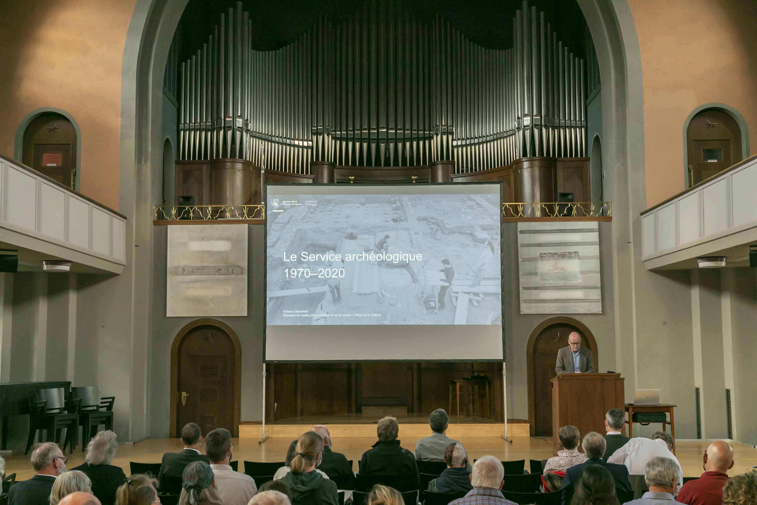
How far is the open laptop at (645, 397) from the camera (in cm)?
943.0
